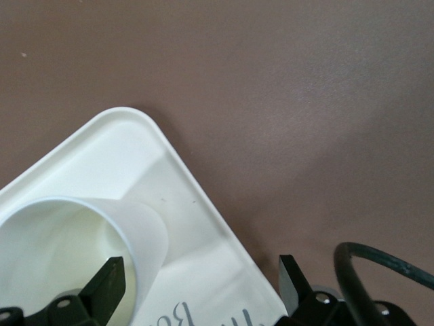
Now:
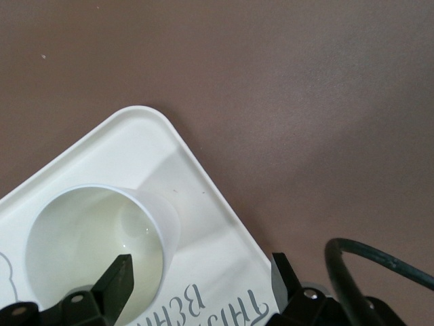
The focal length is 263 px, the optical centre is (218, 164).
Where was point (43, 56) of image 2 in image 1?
[23, 54]
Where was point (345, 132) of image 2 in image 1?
[351, 134]
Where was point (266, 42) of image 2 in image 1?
[262, 36]
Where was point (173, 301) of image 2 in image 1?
[161, 320]
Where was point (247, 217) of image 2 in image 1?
[242, 229]
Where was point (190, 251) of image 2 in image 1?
[180, 266]
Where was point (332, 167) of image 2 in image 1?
[337, 173]
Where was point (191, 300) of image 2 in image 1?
[181, 320]
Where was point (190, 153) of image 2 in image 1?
[179, 159]
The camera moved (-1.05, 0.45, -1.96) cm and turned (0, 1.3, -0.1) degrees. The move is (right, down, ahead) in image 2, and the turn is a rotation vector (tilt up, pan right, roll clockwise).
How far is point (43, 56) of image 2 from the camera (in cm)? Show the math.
Same point in image 1: (23, 54)
Lens distortion: small
Without the rotation = (23, 54) rotated by (0, -1.3, 0.1) degrees = (14, 52)
Parallax in x = 14 − 43 = -29 px
Pixels from centre = 14 − 218 = -204 px
Depth = (focal length × move right − pixels from centre × move ahead) ÷ parallax = (263 × (-1.05) − (-204) × (-1.96)) ÷ (-29) = (-276.15 − 399.84) ÷ (-29) = -675.99 ÷ (-29) = 23.3 cm
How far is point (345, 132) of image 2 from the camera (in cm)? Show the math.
Same point in image 1: (351, 134)
Lens distortion: small
Without the rotation = (351, 134) rotated by (0, -1.3, 0.1) degrees = (344, 135)
Parallax in y = 135 − 132 = 3 px, too small to triangulate
Depth by eye ≈ 21.1 cm
